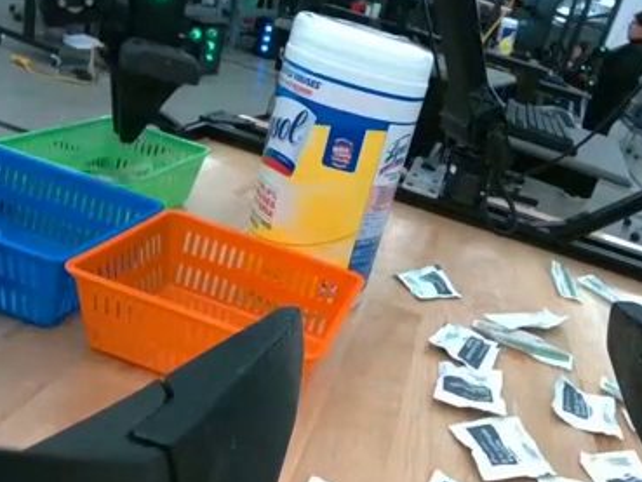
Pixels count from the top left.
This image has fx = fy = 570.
(1) Is the spot at (56, 145) less than 20 centimeters from the camera? (Y/N)
Solution: N
(2) How far does the camera sit from the spot at (588, 458)?
Solution: 35 centimeters
(3) Tell me the distance from the viewpoint to the spot at (32, 44).
Solution: 374 centimeters
